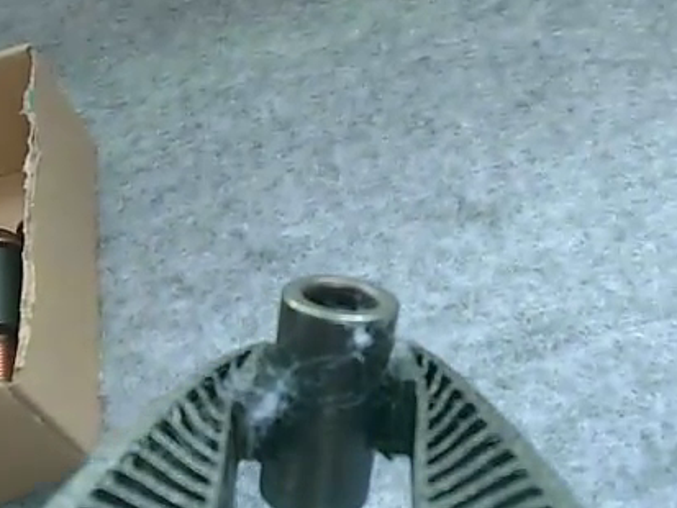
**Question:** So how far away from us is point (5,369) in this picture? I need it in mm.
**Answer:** 233 mm.

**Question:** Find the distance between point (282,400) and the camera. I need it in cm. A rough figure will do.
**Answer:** 11 cm.

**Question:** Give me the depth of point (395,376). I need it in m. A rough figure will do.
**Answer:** 0.11 m.

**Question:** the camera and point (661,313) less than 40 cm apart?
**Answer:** Yes.

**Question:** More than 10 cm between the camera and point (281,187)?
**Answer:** Yes.

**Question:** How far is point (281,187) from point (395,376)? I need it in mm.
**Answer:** 165 mm.

